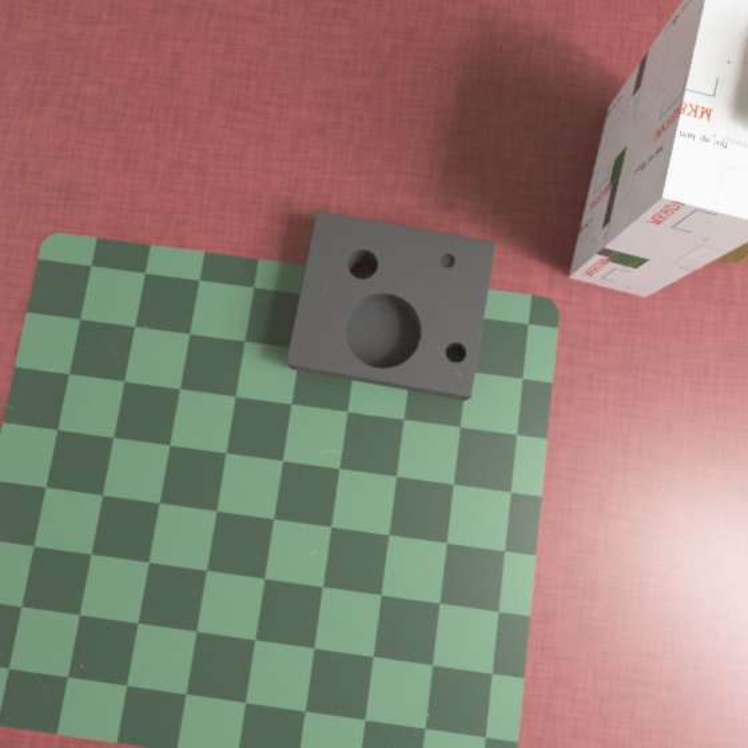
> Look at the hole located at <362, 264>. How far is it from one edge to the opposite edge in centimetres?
1.6 centimeters
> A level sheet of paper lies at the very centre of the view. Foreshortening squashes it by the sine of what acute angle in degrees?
83 degrees
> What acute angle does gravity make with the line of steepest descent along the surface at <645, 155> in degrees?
0 degrees
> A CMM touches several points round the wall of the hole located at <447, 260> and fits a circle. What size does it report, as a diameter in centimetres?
0.8 centimeters
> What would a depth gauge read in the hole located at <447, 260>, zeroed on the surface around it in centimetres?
0.3 centimeters
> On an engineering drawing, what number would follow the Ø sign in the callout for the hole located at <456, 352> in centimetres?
1.1 centimeters
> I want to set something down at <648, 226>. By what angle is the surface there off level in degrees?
90 degrees
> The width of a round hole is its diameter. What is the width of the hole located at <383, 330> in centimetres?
4.0 centimeters
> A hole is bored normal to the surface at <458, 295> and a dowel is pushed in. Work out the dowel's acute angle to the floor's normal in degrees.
0 degrees
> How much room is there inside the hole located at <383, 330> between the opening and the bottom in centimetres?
1.3 centimeters
